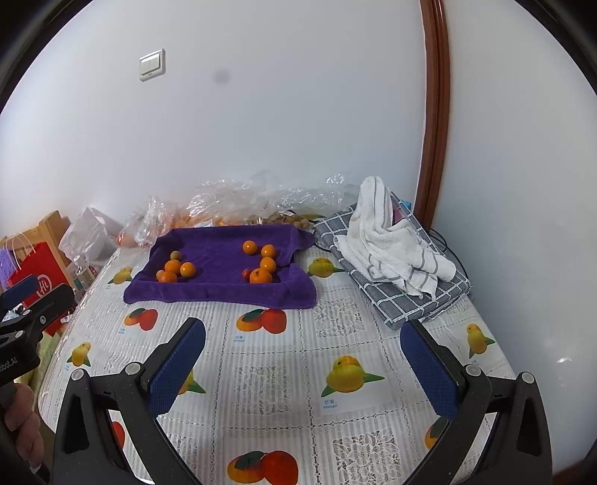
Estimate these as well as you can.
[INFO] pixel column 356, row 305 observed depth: 38.6 cm
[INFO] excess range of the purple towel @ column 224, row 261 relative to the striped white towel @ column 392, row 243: 9.4 cm
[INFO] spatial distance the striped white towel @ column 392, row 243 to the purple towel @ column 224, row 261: 34.8 cm
